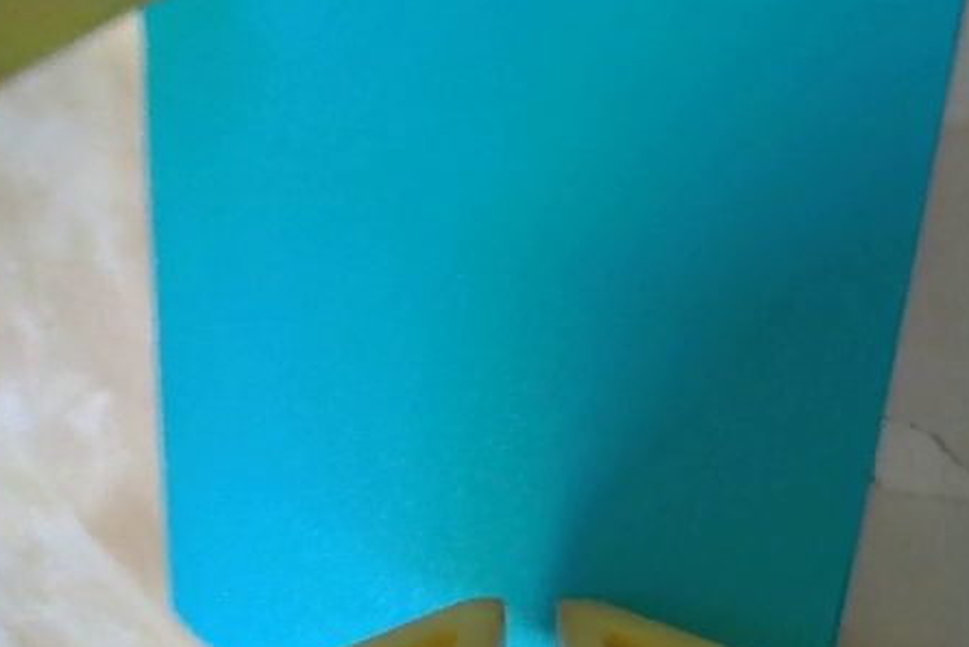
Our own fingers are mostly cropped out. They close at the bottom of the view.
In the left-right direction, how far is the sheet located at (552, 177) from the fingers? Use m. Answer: The lateral offset of the sheet located at (552, 177) from the gripper fingertips is 0.002 m right.
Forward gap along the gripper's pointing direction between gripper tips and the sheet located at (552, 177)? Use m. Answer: Only counting the approach direction, the sheet located at (552, 177) is forward of the fingertip plane by 0.016 m.
